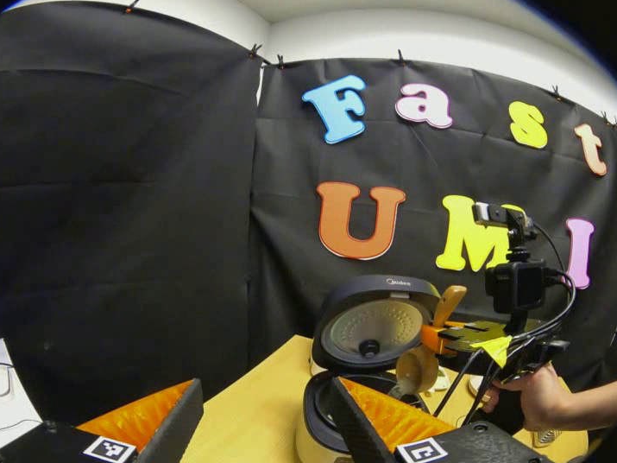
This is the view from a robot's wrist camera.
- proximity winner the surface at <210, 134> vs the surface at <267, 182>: the surface at <210, 134>
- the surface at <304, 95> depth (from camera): 103 cm
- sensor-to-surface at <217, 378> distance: 91 cm
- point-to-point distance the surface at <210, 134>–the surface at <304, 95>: 45 cm
